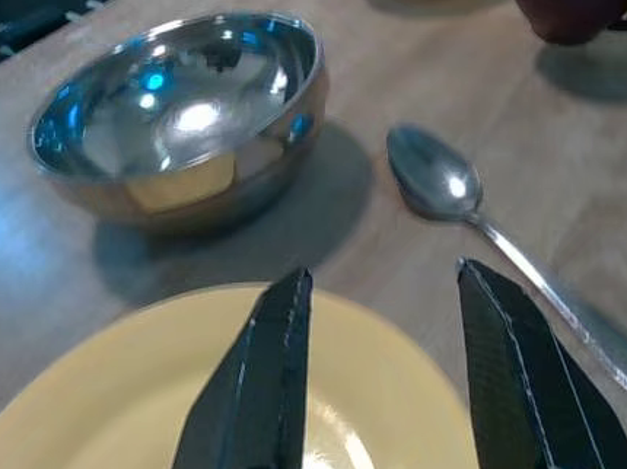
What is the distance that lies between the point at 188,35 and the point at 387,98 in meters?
0.132

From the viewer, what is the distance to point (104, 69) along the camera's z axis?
35.2cm

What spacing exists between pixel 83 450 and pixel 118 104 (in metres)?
0.193

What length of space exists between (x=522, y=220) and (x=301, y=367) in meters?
0.227

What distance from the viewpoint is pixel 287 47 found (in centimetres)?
34.5

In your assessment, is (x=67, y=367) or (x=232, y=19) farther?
(x=232, y=19)

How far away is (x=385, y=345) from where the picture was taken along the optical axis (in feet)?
0.784

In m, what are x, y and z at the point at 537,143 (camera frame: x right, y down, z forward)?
(0.124, -0.051, 0.323)

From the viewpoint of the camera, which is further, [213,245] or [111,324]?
[213,245]

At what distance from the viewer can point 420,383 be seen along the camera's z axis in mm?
224

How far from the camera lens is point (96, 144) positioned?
1.075 feet

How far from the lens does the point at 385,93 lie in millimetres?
390

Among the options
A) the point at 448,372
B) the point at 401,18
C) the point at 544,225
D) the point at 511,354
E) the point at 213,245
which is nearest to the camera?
the point at 511,354

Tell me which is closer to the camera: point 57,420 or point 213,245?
point 57,420

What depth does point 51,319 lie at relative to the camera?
311 millimetres

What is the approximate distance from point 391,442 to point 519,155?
17.8cm

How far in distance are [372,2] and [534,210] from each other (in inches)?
11.08

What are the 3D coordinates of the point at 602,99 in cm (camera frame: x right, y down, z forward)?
(16.9, -7.9, 33.6)

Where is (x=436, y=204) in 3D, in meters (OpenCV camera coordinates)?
(0.062, -0.015, 0.296)

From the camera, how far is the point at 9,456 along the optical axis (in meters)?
0.242

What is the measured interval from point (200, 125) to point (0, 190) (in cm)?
17.2

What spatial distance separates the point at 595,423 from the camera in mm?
71

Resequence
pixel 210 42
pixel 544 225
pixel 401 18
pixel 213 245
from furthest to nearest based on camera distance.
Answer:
pixel 401 18, pixel 210 42, pixel 213 245, pixel 544 225
